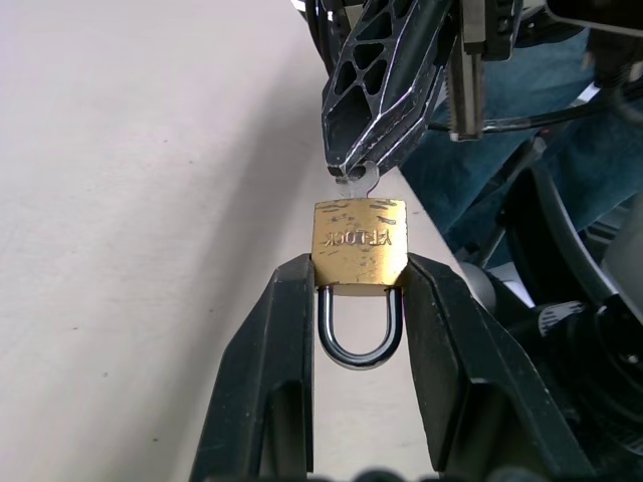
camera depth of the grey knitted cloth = no grey knitted cloth in view
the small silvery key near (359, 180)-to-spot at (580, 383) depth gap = 0.18 meters
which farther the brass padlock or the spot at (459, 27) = the spot at (459, 27)
